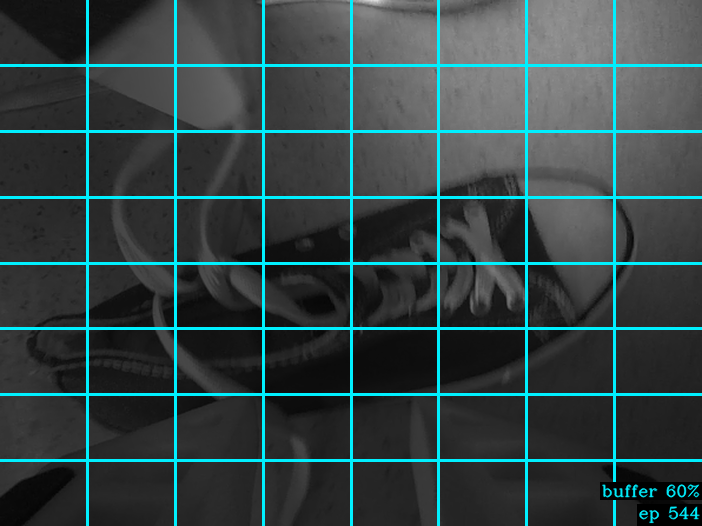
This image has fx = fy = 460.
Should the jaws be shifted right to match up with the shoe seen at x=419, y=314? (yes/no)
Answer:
yes
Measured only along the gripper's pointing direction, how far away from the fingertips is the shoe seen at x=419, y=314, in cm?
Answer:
8.3 centimetres
